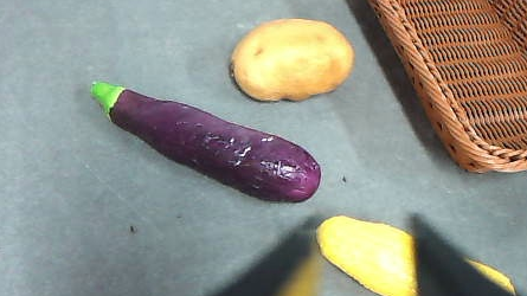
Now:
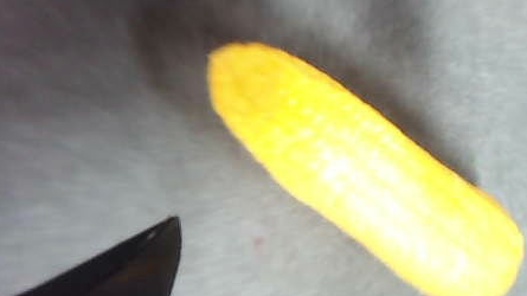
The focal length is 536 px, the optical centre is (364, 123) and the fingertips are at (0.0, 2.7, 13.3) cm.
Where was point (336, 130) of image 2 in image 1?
[380, 239]
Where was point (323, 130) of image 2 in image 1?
[374, 241]
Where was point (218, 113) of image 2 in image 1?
[326, 253]
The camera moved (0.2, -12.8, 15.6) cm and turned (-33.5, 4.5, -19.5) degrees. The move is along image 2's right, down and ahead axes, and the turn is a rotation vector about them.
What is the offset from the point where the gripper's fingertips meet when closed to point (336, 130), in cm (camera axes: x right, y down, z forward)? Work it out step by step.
Match in image 1: (380, 239)
Lens distortion: small
Corrected for the turn = (380, 239) rotated by (33.5, -4.5, 19.5) degrees = (352, -89)
Shift in y = -89 - 130 = -219 px
Pixels from centre = -89 - 123 = -212 px
Depth = (focal length * move down - pixels from centre * move ahead) / shift = (536 * (-12.8) - (-212) * 15.6) / (-219) = (-6860.8 - (-3307.2)) / (-219) = -3553.6 / (-219) = 16.2 cm
Right of the camera = (x - centre x) * depth / focal length = (336 - 364) * 16.2 / 536 = -0.8 cm
Down from the camera = (y - centre y) * depth / focal length = (130 - 123) * 16.2 / 536 = 0.2 cm
Offset = (right, down, depth) - fingertips = (-0.8, 0.2, 16.2) - (0.0, 2.7, 13.3) = (-0.8, -2.5, 2.9) cm
Between the fingers? no
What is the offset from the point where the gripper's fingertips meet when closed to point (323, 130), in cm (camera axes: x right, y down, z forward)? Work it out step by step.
Match in image 1: (374, 241)
Lens distortion: small
Corrected for the turn = (374, 241) rotated by (33.5, -4.5, 19.5) degrees = (345, -89)
Shift in y = -89 - 130 = -219 px
Pixels from centre = -89 - 123 = -212 px
Depth = (focal length * move down - pixels from centre * move ahead) / shift = (536 * (-12.8) - (-212) * 15.6) / (-219) = (-6860.8 - (-3307.2)) / (-219) = -3553.6 / (-219) = 16.2 cm
Right of the camera = (x - centre x) * depth / focal length = (323 - 364) * 16.2 / 536 = -1.2 cm
Down from the camera = (y - centre y) * depth / focal length = (130 - 123) * 16.2 / 536 = 0.2 cm
Offset = (right, down, depth) - fingertips = (-1.2, 0.2, 16.2) - (0.0, 2.7, 13.3) = (-1.2, -2.5, 2.9) cm
Between the fingers? no
